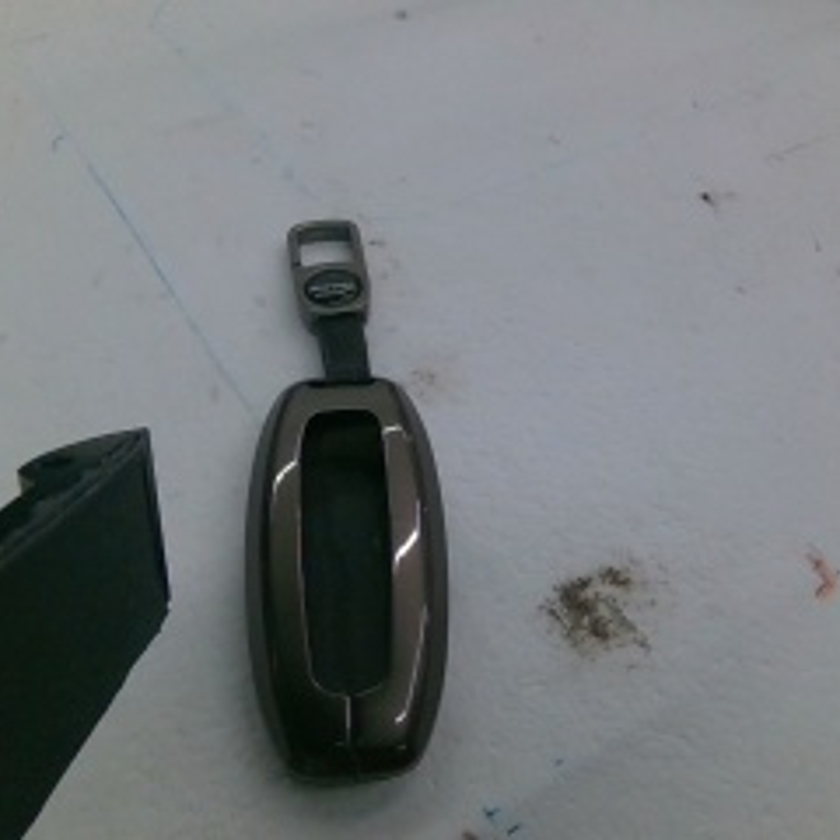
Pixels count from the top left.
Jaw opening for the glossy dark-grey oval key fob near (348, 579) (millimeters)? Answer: Looks like 38 mm.
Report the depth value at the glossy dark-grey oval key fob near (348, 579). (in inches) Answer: It's 6.0 in away.
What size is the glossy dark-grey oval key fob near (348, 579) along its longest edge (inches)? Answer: Around 3.3 in, longest side.
